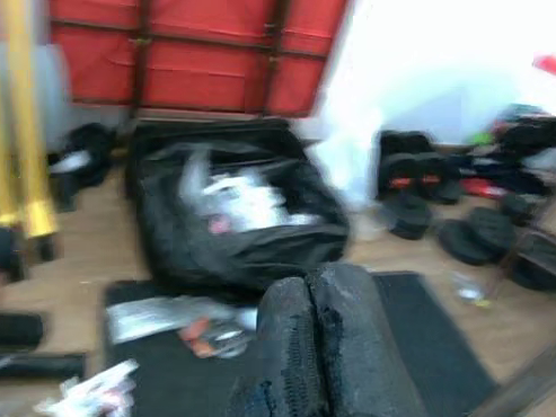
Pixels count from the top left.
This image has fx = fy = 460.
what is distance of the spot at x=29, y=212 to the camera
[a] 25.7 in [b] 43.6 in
b

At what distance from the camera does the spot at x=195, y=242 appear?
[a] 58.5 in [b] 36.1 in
b

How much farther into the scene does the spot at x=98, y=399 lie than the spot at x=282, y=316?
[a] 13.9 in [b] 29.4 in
b

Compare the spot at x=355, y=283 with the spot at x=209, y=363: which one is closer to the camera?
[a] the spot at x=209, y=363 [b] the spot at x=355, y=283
b

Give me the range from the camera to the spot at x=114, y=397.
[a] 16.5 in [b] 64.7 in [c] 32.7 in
c

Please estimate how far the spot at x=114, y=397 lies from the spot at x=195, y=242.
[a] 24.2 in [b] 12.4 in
b

